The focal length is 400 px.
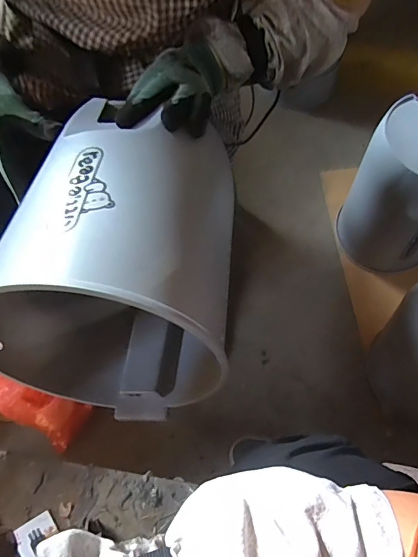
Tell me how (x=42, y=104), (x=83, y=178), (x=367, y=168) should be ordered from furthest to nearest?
1. (x=367, y=168)
2. (x=42, y=104)
3. (x=83, y=178)

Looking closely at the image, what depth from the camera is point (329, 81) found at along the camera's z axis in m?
1.365

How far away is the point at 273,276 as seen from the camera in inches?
41.22

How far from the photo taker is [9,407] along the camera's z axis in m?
0.809

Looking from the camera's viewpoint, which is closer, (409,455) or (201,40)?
(201,40)

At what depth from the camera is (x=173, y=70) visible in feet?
1.711

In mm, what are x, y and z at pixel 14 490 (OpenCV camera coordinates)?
(-306, 342, 625)

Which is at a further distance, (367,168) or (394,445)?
(367,168)

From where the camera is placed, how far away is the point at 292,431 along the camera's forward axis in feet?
2.767

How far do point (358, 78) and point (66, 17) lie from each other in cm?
164.3

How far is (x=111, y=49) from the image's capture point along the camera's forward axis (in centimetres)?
57.0

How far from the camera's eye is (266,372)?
0.904 metres

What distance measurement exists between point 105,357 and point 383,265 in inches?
29.90

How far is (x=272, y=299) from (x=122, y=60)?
0.596 meters

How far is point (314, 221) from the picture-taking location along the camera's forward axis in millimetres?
1132

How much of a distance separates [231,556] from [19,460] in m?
0.575

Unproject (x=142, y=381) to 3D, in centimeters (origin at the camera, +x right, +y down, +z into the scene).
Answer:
(-8.4, 13.7, 51.1)

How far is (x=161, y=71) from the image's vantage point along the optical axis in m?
0.516

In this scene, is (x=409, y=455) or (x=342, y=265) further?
(x=342, y=265)

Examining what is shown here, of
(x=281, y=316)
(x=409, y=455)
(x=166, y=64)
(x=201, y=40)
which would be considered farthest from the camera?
(x=281, y=316)

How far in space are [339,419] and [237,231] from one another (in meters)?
0.562

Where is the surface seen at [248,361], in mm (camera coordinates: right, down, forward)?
(97, 203, 924)

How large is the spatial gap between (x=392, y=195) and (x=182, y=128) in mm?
533
